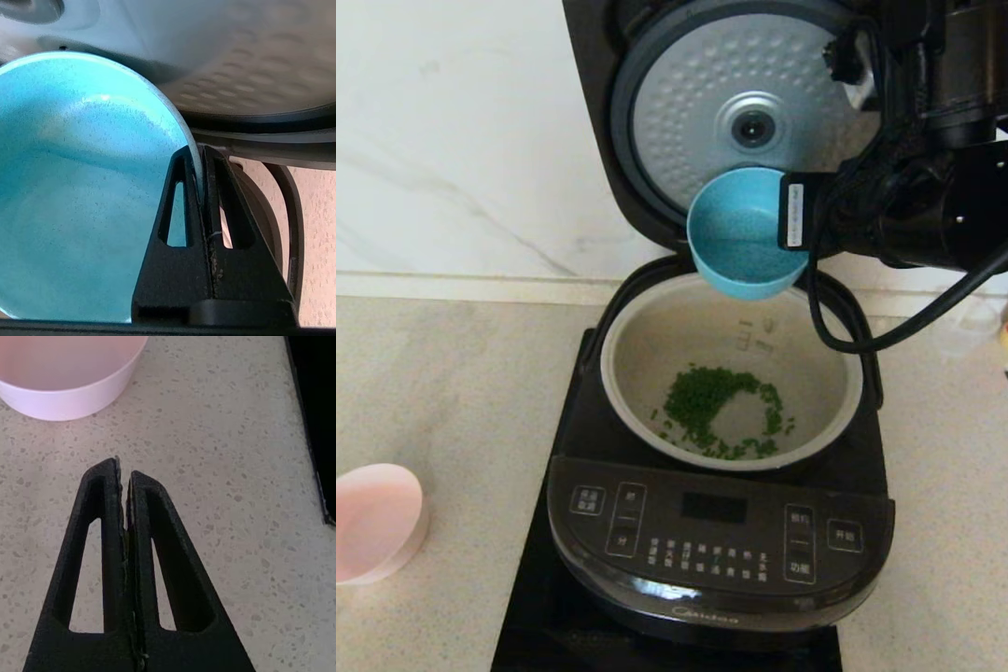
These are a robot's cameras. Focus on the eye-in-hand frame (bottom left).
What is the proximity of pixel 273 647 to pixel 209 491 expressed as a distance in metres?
0.096

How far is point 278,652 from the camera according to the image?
0.919 ft

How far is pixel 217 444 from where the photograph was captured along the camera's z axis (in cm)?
33.8

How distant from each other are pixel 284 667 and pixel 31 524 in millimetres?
157

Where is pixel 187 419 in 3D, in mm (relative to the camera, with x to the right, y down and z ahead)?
(11, -56, 345)

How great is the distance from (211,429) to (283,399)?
55 millimetres

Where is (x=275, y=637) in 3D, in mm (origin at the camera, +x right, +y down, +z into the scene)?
(54, 70, 283)

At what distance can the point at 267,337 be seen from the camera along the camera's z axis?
38.8 cm

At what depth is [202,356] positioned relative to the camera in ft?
1.225

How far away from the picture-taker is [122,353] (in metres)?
0.354

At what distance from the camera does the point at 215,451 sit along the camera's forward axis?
335 mm

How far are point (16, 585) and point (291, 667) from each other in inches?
5.89

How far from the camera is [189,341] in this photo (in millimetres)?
380

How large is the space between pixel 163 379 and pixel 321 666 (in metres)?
0.203

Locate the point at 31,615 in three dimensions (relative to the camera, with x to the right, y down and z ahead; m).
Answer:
(-0.074, 0.060, 0.270)

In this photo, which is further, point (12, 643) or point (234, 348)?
point (234, 348)

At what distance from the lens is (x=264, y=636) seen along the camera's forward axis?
0.283 metres

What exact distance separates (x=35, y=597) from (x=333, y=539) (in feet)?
0.564

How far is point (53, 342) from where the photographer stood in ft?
1.167

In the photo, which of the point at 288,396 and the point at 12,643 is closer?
the point at 12,643
